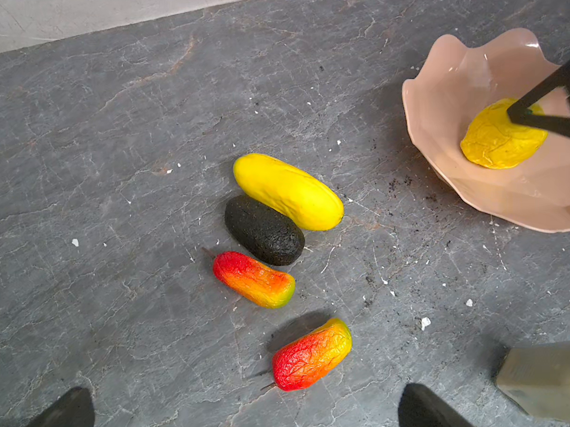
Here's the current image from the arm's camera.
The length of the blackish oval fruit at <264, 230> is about 8.7 centimeters.
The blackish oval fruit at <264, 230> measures 4.7 centimeters across.
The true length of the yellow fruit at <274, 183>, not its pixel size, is 12.5 centimeters.
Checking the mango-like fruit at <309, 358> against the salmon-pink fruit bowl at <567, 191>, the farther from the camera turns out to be the salmon-pink fruit bowl.
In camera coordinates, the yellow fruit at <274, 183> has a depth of 32.7 centimeters.
